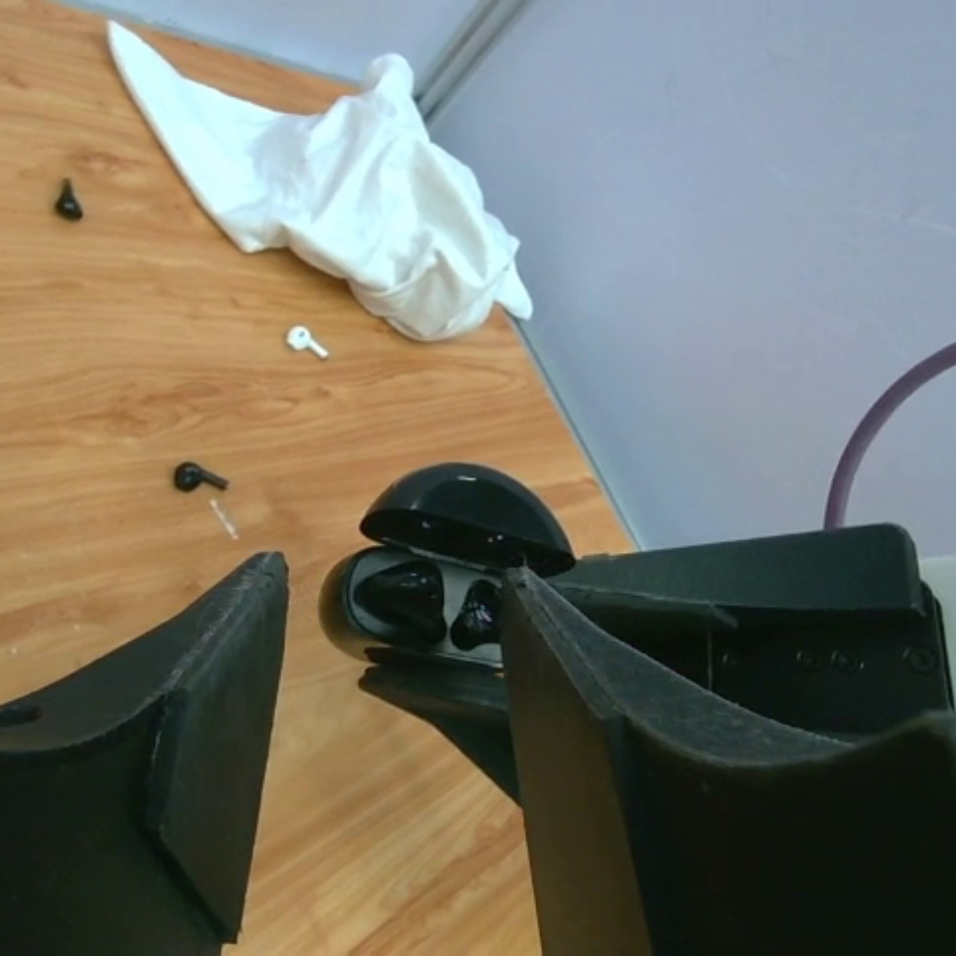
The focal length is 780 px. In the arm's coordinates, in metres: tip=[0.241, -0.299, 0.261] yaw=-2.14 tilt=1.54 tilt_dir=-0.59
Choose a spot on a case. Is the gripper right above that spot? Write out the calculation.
Case: at (441, 578)
Where the gripper would land: (369, 595)
Offset right in the image ≈ 0.014 m
Offset up in the image ≈ 0.006 m
Image right, in the arm's axes = (cos(yaw), sin(yaw)) = (cos(-2.14), sin(-2.14)) = (-0.539, -0.842)
Image up, in the arm's axes = (-sin(yaw), cos(yaw)) = (0.842, -0.539)
Move = offset right × image right + offset up × image up = 0.014 × (-0.539, -0.842) + 0.006 × (0.842, -0.539) = (-0.002, -0.015) m
Goal = tip + move = (0.241, -0.299) + (-0.002, -0.015) = (0.239, -0.314) m
Length of the move = √((-0.002)² + (-0.015)²) = 0.015 m
Lined up (within 0.02 m)? 0.015 < 0.02, so yes
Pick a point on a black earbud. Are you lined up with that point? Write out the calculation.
Black earbud: at (198, 477)
Where the gripper would land: (369, 595)
Offset right in the image ≈ 0.031 m (as if seen from straight overhead; perspective puts the point's pixel left of the landing spot)
Offset up in the image ≈ 0.189 m
Image right, in the arm's axes = (cos(yaw), sin(yaw)) = (cos(-2.14), sin(-2.14)) = (-0.539, -0.842)
Image up, in the arm's axes = (-sin(yaw), cos(yaw)) = (0.842, -0.539)
Move = offset right × image right + offset up × image up = 0.031 × (-0.539, -0.842) + 0.189 × (0.842, -0.539) = (0.142, -0.128) m
Goal = tip + move = (0.241, -0.299) + (0.142, -0.128) = (0.383, -0.427) m
Length of the move = √(0.142² + (-0.128)²) = 0.191 m
Lined up (within 0.02 m)? 0.191 ≥ 0.02, so no
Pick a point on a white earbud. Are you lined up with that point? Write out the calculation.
White earbud: at (305, 339)
Where the gripper would land: (369, 595)
Offset right in the image ≈ 0.081 m (as if seen from straight overhead; perspective puts the point's pixel left of the landing spot)
Offset up in the image ≈ 0.331 m
Image right, in the arm's axes = (cos(yaw), sin(yaw)) = (cos(-2.14), sin(-2.14)) = (-0.539, -0.842)
Image up, in the arm's axes = (-sin(yaw), cos(yaw)) = (0.842, -0.539)
Move = offset right × image right + offset up × image up = 0.081 × (-0.539, -0.842) + 0.331 × (0.842, -0.539) = (0.235, -0.247) m
Goal = tip + move = (0.241, -0.299) + (0.235, -0.247) = (0.476, -0.546) m
Length of the move = √(0.235² + (-0.247)²) = 0.341 m
Lined up (within 0.02 m)? 0.341 ≥ 0.02, so no
